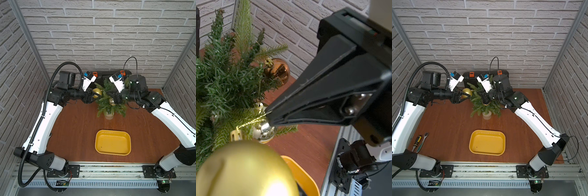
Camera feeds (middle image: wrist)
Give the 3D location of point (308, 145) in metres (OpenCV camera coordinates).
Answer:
(0.050, 0.173, 0.629)

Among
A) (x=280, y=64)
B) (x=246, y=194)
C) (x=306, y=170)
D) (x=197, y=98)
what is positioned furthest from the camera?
(x=306, y=170)

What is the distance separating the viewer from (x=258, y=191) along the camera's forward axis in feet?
0.21

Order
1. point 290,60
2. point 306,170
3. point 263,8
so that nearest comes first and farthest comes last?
point 306,170 → point 263,8 → point 290,60

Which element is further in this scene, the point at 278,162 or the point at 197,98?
the point at 197,98

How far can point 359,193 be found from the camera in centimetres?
62.9

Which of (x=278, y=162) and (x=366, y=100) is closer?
(x=278, y=162)

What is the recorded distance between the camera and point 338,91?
0.12 m

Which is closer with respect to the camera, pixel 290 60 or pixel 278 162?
pixel 278 162

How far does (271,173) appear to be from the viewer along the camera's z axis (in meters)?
0.07

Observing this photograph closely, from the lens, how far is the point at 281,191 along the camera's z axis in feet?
0.22

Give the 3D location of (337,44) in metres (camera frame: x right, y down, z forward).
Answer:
(0.031, -0.038, 0.132)

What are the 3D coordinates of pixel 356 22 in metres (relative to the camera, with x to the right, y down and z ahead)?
(0.047, -0.058, 0.145)

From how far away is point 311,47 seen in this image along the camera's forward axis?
0.78 metres

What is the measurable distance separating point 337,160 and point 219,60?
588 mm

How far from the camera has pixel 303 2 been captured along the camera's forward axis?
677 mm

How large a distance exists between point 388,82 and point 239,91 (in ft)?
0.45

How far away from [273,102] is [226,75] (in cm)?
7.8

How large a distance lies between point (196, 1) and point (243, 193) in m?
0.69

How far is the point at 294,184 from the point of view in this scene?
7.7cm

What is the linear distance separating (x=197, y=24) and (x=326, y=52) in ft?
1.23

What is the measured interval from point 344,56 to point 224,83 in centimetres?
12.0

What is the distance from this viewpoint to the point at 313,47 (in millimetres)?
777
